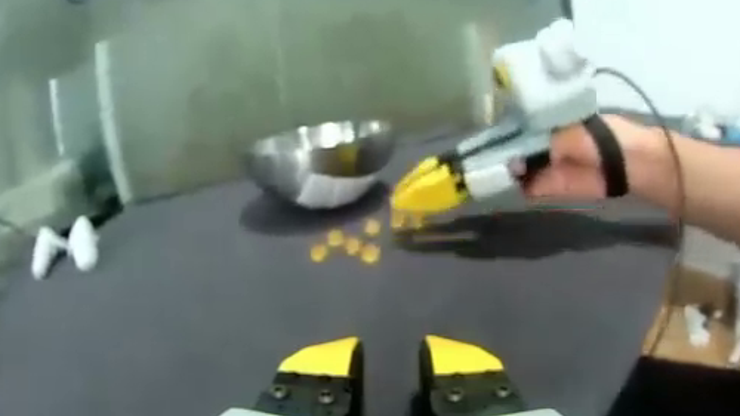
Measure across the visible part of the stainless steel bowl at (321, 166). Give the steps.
Actual span ~ 15.8 cm
Edges: (247, 168), (385, 162)
Span in pixels = sqrt((385 - 247)**2 + (168 - 162)**2) = 138 px
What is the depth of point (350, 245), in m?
0.290
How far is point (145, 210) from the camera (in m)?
0.460
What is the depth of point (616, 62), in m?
1.111
